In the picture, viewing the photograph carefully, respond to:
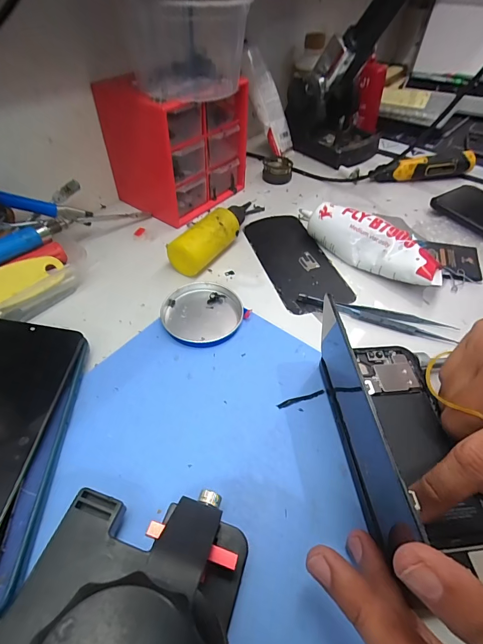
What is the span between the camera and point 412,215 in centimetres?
41.4

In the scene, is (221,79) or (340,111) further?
(340,111)

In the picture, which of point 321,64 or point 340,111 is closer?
point 321,64

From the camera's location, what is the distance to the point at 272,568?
17.5 cm

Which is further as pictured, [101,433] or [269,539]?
[101,433]

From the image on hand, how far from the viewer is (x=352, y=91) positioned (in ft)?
1.681

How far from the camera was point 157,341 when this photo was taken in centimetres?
27.0

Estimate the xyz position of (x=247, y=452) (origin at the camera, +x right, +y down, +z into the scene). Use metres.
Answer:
(0.004, 0.081, 0.215)

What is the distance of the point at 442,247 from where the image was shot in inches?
14.11

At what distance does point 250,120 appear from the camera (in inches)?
22.72

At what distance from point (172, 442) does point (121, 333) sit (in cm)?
10.9

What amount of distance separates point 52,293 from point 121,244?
0.097 m

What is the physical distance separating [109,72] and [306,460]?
37.6 centimetres

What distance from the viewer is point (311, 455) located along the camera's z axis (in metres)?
0.215

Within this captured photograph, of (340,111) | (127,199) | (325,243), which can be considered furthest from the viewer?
(340,111)

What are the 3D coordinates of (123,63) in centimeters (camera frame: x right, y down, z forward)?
(-10.8, -23.6, 31.6)

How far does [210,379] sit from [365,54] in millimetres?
460

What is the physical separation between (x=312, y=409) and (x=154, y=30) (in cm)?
32.7

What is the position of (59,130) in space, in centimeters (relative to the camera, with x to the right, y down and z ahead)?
(-18.3, -19.3, 34.8)

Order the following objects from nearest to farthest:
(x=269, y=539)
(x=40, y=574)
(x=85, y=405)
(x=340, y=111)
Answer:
(x=40, y=574)
(x=269, y=539)
(x=85, y=405)
(x=340, y=111)

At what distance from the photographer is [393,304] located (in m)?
0.313

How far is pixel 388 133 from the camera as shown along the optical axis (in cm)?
58.2

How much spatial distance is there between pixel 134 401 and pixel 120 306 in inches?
4.08
